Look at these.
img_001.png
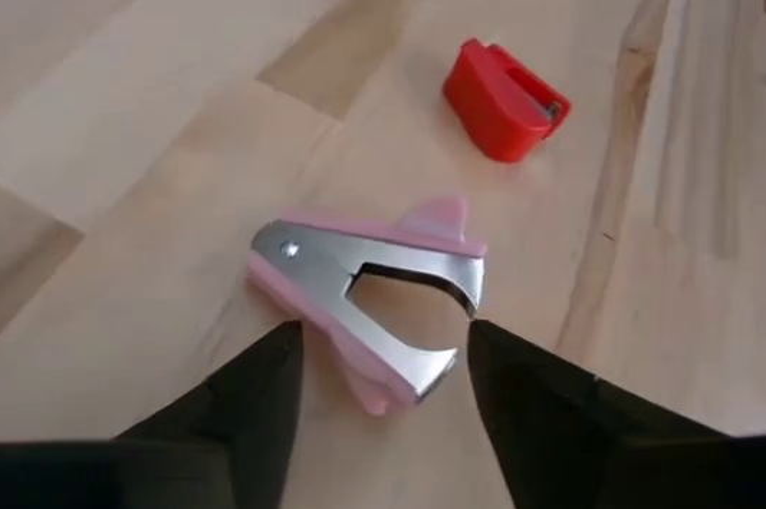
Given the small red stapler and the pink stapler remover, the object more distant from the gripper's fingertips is the small red stapler.
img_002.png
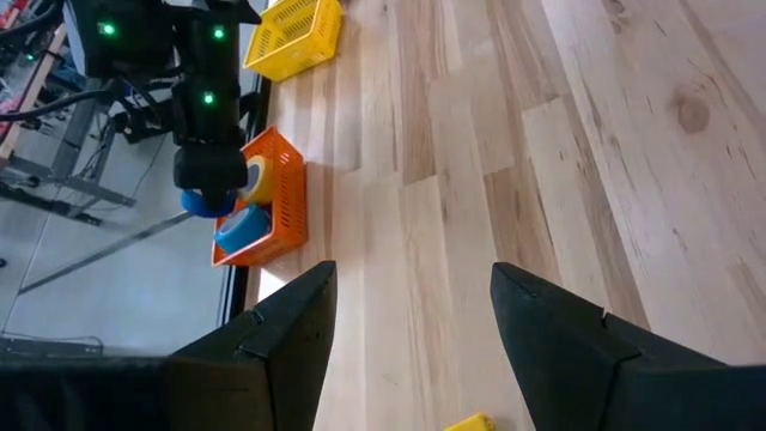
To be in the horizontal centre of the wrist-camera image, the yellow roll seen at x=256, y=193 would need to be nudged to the right.
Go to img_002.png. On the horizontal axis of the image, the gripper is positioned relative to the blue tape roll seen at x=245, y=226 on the right.
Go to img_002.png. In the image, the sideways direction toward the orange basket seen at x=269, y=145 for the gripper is left.
